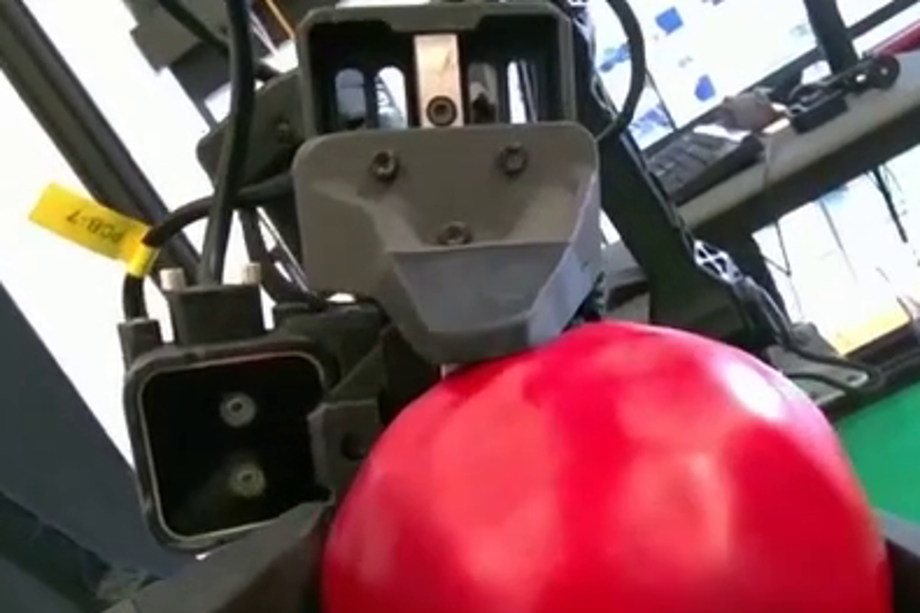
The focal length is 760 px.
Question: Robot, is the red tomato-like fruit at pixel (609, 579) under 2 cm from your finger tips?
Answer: No.

